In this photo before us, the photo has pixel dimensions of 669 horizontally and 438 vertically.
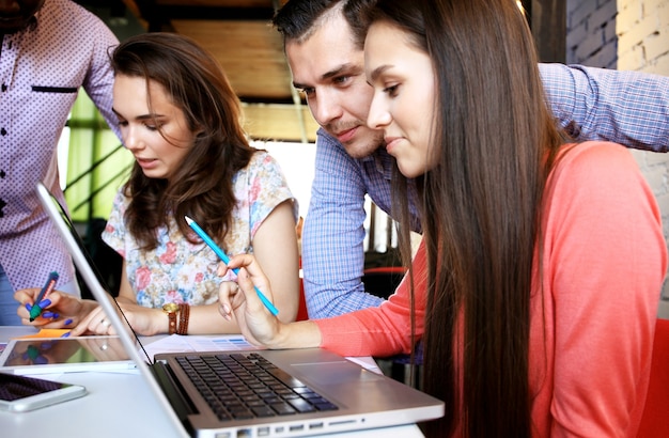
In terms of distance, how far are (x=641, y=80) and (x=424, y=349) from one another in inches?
29.2

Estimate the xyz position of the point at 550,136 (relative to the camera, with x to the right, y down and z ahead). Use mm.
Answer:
(296, -113, 889)

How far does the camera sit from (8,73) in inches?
68.5

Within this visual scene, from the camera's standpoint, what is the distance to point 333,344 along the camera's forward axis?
1.01m

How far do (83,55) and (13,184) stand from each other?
42cm

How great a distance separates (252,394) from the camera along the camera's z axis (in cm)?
66

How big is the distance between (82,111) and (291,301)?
5.10 m

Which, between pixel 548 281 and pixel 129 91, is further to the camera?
pixel 129 91

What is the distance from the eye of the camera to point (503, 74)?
846 mm

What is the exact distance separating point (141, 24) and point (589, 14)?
3712 millimetres

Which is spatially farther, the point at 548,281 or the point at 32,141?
the point at 32,141

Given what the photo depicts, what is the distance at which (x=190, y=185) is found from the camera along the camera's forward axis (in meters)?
1.59

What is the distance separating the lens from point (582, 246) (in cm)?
75

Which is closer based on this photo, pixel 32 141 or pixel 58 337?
pixel 58 337

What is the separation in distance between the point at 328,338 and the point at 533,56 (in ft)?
1.67

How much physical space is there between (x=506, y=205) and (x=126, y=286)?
115 centimetres

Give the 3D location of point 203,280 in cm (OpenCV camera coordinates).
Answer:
(-31, 15, 156)

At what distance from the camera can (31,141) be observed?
175 centimetres

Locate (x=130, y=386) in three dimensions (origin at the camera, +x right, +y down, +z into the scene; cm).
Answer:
(-24, 20, 77)

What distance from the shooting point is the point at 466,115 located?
2.77ft

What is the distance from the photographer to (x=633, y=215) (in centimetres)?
73

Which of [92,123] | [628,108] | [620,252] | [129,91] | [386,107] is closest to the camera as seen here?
[620,252]

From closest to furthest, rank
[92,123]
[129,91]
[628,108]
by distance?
1. [628,108]
2. [129,91]
3. [92,123]
